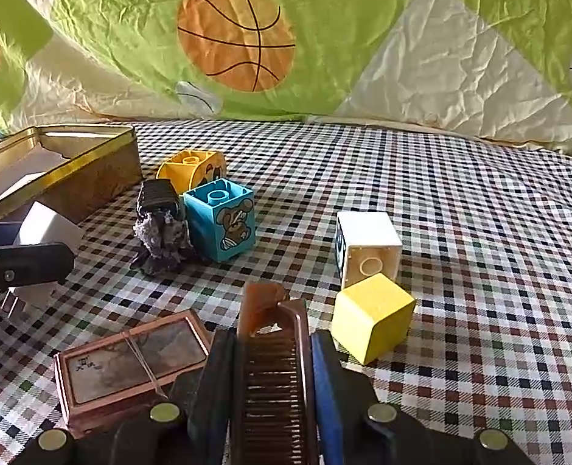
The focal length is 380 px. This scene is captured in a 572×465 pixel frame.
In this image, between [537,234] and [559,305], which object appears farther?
[537,234]

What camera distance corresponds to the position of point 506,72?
0.394 meters

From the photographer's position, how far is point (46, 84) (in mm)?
504

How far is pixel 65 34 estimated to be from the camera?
45.7 centimetres

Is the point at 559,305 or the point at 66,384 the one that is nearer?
the point at 66,384

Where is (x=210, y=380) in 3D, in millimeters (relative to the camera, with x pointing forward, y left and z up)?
(90, 19, -38)

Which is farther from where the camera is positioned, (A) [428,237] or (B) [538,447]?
(A) [428,237]

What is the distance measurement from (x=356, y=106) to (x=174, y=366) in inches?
16.24

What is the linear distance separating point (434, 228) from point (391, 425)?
0.223 metres

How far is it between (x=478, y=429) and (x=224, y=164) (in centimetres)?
26.6

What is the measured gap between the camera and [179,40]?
1.436 ft

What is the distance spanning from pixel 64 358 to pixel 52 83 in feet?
1.836

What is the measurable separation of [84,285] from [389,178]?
0.913 ft

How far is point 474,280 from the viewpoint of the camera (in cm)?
21.6

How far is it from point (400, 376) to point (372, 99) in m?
0.385

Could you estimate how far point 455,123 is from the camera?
0.449m

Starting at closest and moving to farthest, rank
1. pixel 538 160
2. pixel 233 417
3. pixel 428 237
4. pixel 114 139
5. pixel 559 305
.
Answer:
pixel 233 417 → pixel 559 305 → pixel 428 237 → pixel 114 139 → pixel 538 160

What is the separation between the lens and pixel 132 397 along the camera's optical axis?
128 millimetres

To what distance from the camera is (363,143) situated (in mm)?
433

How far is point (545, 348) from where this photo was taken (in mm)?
163

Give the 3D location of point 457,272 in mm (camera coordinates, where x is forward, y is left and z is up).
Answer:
(224, -111, -25)

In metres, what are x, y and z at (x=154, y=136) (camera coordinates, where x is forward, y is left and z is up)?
(0.471, 0.175, 0.131)

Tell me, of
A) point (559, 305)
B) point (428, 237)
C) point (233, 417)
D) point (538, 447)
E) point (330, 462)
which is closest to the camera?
point (330, 462)
